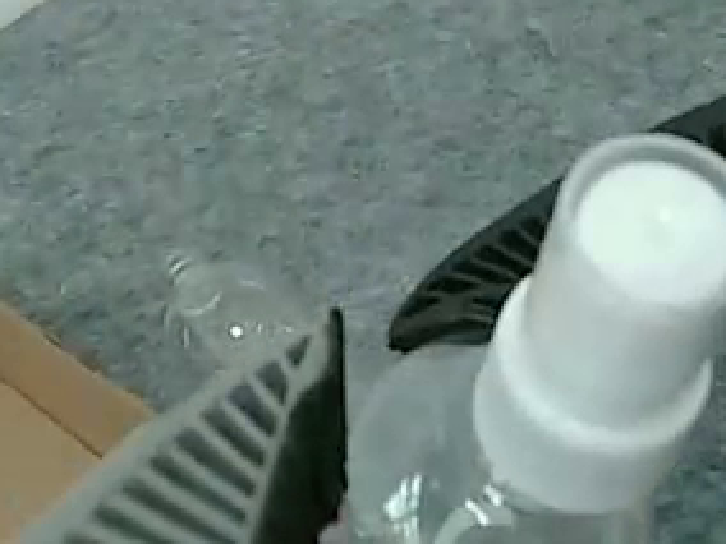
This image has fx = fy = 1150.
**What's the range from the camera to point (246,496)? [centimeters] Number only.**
10.0

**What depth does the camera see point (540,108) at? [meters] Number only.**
0.519

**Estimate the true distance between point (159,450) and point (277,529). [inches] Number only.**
0.5

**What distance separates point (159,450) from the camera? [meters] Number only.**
0.106

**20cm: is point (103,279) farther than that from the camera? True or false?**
True.

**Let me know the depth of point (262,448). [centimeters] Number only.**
10.7

